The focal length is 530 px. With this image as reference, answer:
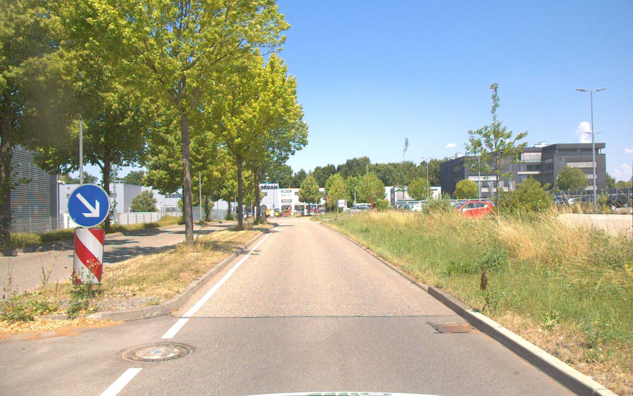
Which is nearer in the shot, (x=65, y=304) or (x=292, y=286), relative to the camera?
(x=65, y=304)

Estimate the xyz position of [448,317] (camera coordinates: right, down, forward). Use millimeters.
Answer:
(1649, 1529, 6939)

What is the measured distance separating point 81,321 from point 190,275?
3698 mm

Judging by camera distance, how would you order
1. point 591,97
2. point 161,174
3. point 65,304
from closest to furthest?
point 65,304 → point 161,174 → point 591,97

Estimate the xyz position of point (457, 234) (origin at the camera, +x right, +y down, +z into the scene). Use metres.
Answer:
(3.97, 1.10, 15.53)

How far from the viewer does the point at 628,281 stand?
7.07 meters

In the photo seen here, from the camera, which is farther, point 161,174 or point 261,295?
point 161,174

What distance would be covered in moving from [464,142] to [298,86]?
1335 cm

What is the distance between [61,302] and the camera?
716cm

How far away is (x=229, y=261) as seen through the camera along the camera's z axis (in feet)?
44.8

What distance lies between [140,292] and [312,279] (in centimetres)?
372

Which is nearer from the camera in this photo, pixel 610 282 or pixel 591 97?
pixel 610 282

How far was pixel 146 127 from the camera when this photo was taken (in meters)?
24.5

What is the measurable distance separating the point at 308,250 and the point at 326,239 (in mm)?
5709

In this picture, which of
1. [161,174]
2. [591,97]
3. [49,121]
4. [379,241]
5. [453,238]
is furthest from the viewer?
[591,97]

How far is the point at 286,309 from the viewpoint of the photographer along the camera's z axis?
7.69 meters

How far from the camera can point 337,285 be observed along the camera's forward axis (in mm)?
9835

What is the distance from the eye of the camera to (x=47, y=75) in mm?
15079

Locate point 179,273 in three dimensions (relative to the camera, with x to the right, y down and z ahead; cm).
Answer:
(-286, 150, 1070)

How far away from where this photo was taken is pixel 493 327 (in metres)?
6.11

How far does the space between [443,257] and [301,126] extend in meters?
31.3

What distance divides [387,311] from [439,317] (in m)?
0.82

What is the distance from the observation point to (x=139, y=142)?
28652 mm
